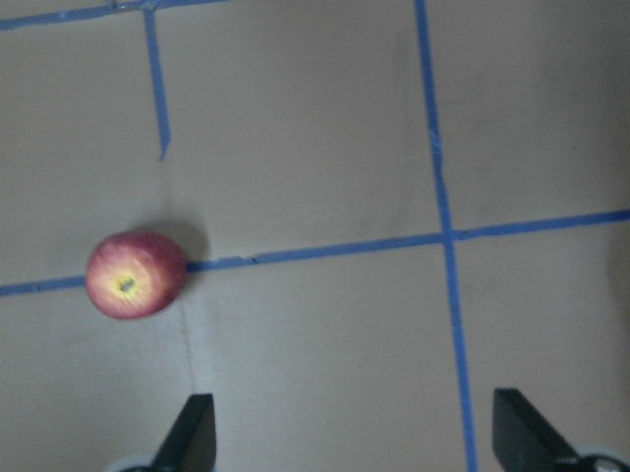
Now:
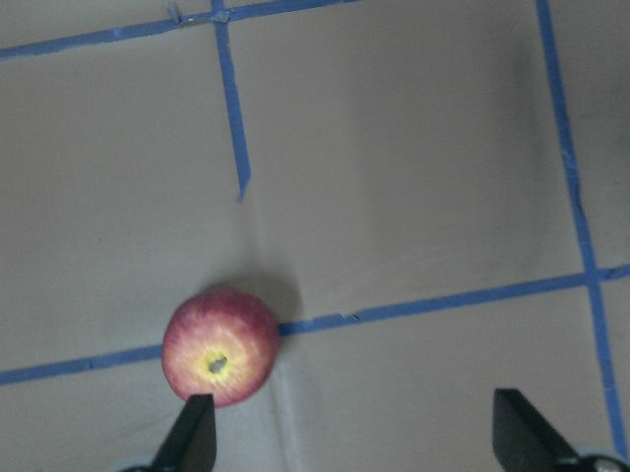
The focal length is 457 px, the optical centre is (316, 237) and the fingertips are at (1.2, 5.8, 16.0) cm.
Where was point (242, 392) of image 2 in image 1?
[146, 308]
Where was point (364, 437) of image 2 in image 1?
[255, 355]
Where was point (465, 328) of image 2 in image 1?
[341, 273]
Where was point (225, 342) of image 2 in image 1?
[133, 268]
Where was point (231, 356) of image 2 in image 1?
[137, 279]
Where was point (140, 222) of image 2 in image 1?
[78, 174]
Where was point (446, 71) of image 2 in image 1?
[336, 59]
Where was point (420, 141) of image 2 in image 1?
[313, 117]
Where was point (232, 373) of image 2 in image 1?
[138, 292]
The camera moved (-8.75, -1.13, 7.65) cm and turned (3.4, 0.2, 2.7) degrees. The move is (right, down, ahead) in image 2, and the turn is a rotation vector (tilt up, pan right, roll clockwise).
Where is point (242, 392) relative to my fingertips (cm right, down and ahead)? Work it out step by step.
Match in image 1: (146, 308)
Lens distortion: small
Without the rotation = (146, 308) rotated by (-3.4, -0.2, -2.7) degrees = (146, 344)
Disparity in x = 146 - 242 = -96 px
Pixels from centre = 146 - 316 = -170 px
Depth = (focal length * move right - pixels from centre * move ahead) / disparity = (457 * (-8.75) - (-170) * 7.65) / (-96) = (-3998.75 - (-1300.5)) / (-96) = -2698.25 / (-96) = 28.1 cm
Right of the camera = (x - centre x) * depth / focal length = (242 - 316) * 28.1 / 457 = -4.6 cm
Down from the camera = (y - centre y) * depth / focal length = (392 - 237) * 28.1 / 457 = 9.5 cm
From the fingertips = (right, down, depth) - fingertips = (-4.6, 9.5, 28.1) - (1.2, 5.8, 16.0) = (-5.8, 3.7, 12.1) cm
Would closing now pinch that exact spot? no
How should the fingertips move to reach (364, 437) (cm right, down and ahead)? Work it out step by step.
Match in image 1: (255, 355)
Lens distortion: small
Without the rotation = (255, 355) rotated by (-3.4, -0.2, -2.7) degrees = (259, 387)
Disparity in x = 259 - 364 = -105 px
Pixels from centre = 259 - 316 = -57 px
Depth = (focal length * move right - pixels from centre * move ahead) / disparity = (457 * (-8.75) - (-57) * 7.65) / (-105) = (-3998.75 - (-436.05)) / (-105) = -3562.7 / (-105) = 33.9 cm
Right of the camera = (x - centre x) * depth / focal length = (364 - 316) * 33.9 / 457 = 3.6 cm
Down from the camera = (y - centre y) * depth / focal length = (437 - 237) * 33.9 / 457 = 14.8 cm
From the fingertips = (right, down, depth) - fingertips = (3.6, 14.8, 33.9) - (1.2, 5.8, 16.0) = (2.4, 9.0, 17.9) cm
Would closing now pinch that exact spot? no
